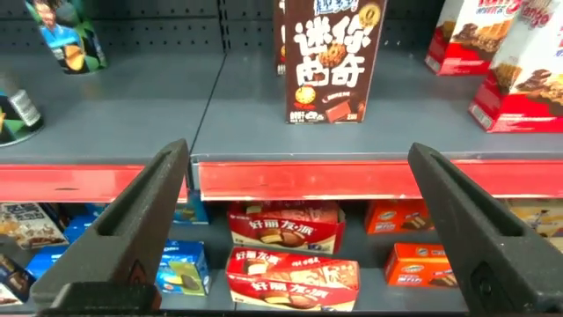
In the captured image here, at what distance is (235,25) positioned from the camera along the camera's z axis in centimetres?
48.5

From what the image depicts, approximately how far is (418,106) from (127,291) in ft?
1.268

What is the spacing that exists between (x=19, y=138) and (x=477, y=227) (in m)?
0.426

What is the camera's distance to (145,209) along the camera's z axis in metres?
0.083

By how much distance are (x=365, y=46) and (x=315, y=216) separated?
406mm

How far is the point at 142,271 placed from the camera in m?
0.078

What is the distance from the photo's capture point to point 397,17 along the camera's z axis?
0.477 m

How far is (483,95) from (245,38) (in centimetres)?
36.4

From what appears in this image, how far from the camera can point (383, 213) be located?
665mm

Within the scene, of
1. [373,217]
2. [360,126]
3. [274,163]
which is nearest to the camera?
[274,163]

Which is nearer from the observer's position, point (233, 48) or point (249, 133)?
point (249, 133)

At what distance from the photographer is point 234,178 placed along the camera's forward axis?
0.296 metres

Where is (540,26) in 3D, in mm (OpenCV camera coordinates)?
(234, -116, 259)

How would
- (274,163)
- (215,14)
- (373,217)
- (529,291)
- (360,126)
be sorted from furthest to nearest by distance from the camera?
(373,217) → (215,14) → (360,126) → (274,163) → (529,291)

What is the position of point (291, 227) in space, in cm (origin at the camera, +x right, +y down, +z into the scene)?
(2.3, 15.4, 62.3)

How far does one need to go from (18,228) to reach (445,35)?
914 millimetres

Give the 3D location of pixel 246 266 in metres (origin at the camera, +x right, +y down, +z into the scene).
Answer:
(-0.063, 0.203, 0.529)

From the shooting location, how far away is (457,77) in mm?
432

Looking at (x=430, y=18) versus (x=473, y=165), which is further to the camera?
(x=430, y=18)

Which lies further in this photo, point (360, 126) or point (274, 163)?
point (360, 126)

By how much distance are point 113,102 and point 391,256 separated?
0.569m

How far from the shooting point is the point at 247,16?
0.476 m

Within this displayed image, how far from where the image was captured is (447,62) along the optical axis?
0.422m
